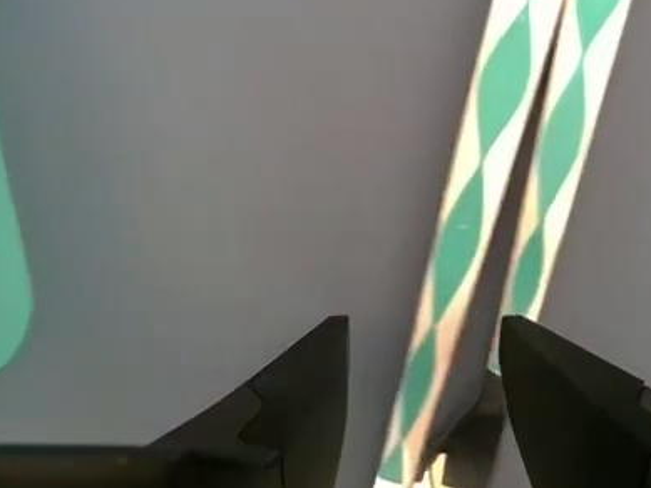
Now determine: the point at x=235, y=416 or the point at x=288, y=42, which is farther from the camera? The point at x=288, y=42
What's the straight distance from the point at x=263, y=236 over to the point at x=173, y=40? Approx. 4.8 centimeters
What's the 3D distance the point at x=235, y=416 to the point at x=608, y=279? Approx. 8.4 centimeters
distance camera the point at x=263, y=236 Approx. 11.8 centimeters
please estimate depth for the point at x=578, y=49 Approx. 9.8 centimeters
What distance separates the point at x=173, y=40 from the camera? Approx. 12.3 centimeters
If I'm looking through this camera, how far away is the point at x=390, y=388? Approx. 11.4 centimeters
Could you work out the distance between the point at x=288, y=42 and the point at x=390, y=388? Approx. 7.9 centimeters
